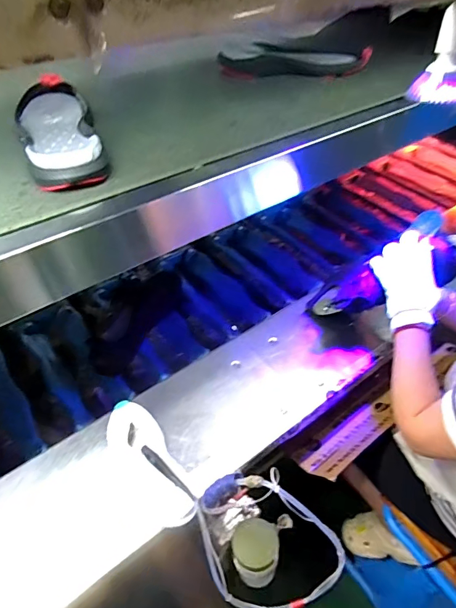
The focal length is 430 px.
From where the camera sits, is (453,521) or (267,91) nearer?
(453,521)

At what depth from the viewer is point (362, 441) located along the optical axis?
860mm

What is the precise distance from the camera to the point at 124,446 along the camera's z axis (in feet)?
2.45

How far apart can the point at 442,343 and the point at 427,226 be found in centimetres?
32.9

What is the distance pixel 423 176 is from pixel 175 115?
3.399 ft

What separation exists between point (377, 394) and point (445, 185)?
819 millimetres

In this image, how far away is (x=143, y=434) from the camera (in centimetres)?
75.3

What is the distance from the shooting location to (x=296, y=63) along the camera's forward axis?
0.95 metres

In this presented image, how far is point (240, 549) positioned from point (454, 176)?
1318mm

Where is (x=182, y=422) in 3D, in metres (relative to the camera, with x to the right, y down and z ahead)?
(-0.087, 0.227, 0.821)

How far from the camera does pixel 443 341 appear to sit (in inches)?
43.68

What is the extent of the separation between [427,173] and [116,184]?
4.050 ft

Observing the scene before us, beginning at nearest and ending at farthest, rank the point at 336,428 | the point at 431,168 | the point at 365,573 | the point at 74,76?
the point at 74,76
the point at 336,428
the point at 365,573
the point at 431,168

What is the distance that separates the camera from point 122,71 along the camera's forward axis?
0.89 meters

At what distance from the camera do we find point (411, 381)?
0.73m

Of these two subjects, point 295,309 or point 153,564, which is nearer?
point 295,309

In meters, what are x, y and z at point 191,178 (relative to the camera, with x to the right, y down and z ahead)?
(-0.055, -0.188, 0.645)

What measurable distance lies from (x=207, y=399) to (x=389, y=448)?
0.38 metres

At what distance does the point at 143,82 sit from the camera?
2.877 ft

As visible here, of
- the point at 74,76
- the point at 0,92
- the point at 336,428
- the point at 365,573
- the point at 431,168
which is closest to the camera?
the point at 0,92

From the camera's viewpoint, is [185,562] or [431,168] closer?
[185,562]

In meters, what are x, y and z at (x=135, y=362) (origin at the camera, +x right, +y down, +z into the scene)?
(-0.227, 0.143, 1.052)

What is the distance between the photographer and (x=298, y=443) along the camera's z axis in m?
0.93
